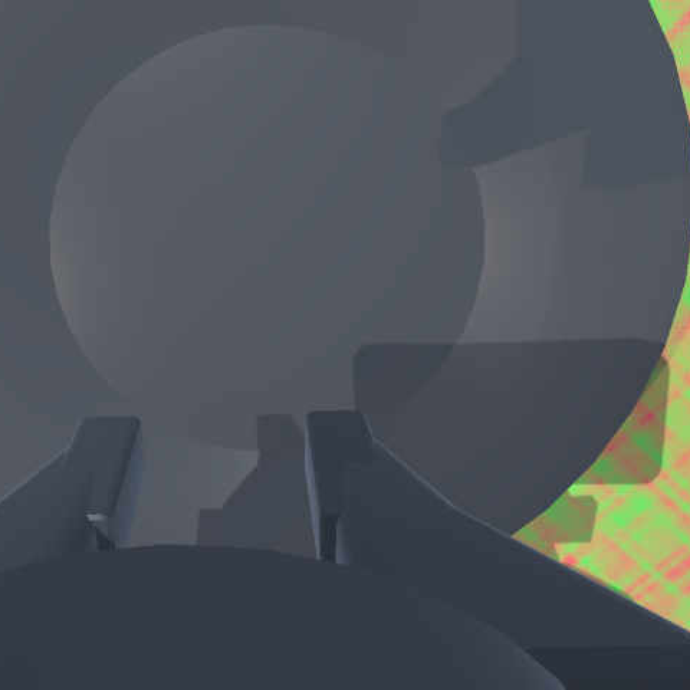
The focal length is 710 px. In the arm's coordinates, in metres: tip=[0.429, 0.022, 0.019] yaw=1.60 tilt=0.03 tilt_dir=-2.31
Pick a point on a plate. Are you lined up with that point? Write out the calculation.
Plate: pixel (270, 240)
Where the gripper would land: (242, 285)
Offset right in the image ≈ 0.008 m
Offset up in the image ≈ 0.012 m
Image right, in the arm's axes = (cos(yaw), sin(yaw)) = (cos(1.60), sin(1.60)) = (-0.029, 1.000)
Image up, in the arm's axes = (-sin(yaw), cos(yaw)) = (-1.000, -0.029)
Move = offset right * image right + offset up * image up = 0.008 * (-0.029, 1.000) + 0.012 * (-1.000, -0.029) = (-0.012, 0.008) m
Target = tip + move = (0.429, 0.022) + (-0.012, 0.008) = (0.417, 0.030) m
Distance to move = sqrt((-0.012)^2 + 0.008^2) = 0.014 m
Lined up (within 0.02 m)? 0.014 < 0.02, so yes
